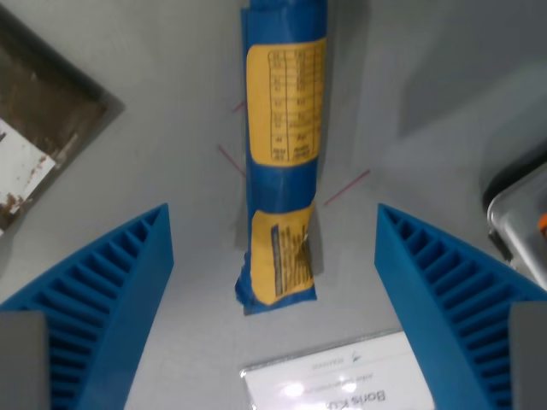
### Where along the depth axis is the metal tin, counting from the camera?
About 24.3 cm

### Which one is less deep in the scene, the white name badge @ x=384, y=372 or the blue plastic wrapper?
The blue plastic wrapper

